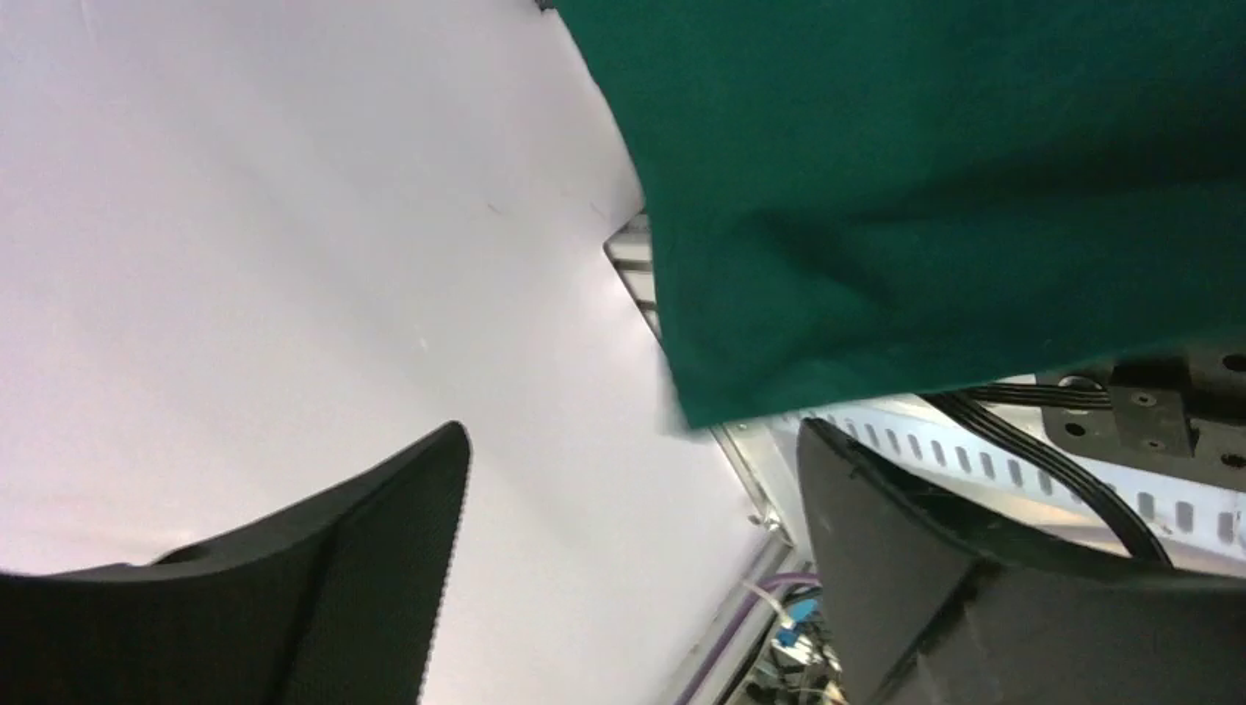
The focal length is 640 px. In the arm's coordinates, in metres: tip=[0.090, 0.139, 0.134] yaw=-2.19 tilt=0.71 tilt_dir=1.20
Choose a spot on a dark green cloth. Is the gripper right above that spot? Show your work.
Dark green cloth: at (939, 190)
Going straight down, the gripper lands at: (878, 164)
Error right in the image ~ 0.020 m
Error up in the image ~ 0.001 m
Image right, in the arm's axes = (cos(yaw), sin(yaw)) = (cos(-2.19), sin(-2.19)) = (-0.580, -0.814)
Image up, in the arm's axes = (-sin(yaw), cos(yaw)) = (0.814, -0.580)
Move = error right * image right + error up * image up = 0.020 * (-0.580, -0.814) + 0.001 * (0.814, -0.580) = (-0.011, -0.017) m
Target = tip + move = (0.090, 0.139) + (-0.011, -0.017) = (0.079, 0.122) m
Distance to move = sqrt((-0.011)**2 + (-0.017)**2) = 0.02025 m
Lined up (within 0.02 m)? 0.02025 >= 0.02, so no
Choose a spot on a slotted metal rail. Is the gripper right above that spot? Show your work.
Slotted metal rail: at (1029, 467)
Going straight down, the gripper lands at: (878, 164)
Error right in the image ~ 0.105 m
Error up in the image ~ -0.104 m
Image right, in the arm's axes = (cos(yaw), sin(yaw)) = (cos(-2.19), sin(-2.19)) = (-0.580, -0.814)
Image up, in the arm's axes = (-sin(yaw), cos(yaw)) = (0.814, -0.580)
Move = error right * image right + error up * image up = 0.105 * (-0.580, -0.814) + (-0.104) * (0.814, -0.580) = (-0.146, -0.025) m
Target = tip + move = (0.090, 0.139) + (-0.146, -0.025) = (-0.056, 0.114) m
Distance to move = sqrt((-0.146)**2 + (-0.025)**2) = 0.148 m
Lined up (within 0.02 m)? 0.148 >= 0.02, so no
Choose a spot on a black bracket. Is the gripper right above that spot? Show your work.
Black bracket: at (1148, 416)
Going straight down, the gripper lands at: (878, 164)
Error right in the image ~ 0.109 m
Error up in the image ~ -0.040 m
Image right, in the arm's axes = (cos(yaw), sin(yaw)) = (cos(-2.19), sin(-2.19)) = (-0.580, -0.814)
Image up, in the arm's axes = (-sin(yaw), cos(yaw)) = (0.814, -0.580)
Move = error right * image right + error up * image up = 0.109 * (-0.580, -0.814) + (-0.040) * (0.814, -0.580) = (-0.096, -0.066) m
Target = tip + move = (0.090, 0.139) + (-0.096, -0.066) = (-0.006, 0.073) m
Distance to move = sqrt((-0.096)**2 + (-0.066)**2) = 0.116 m
Lined up (within 0.02 m)? 0.116 >= 0.02, so no
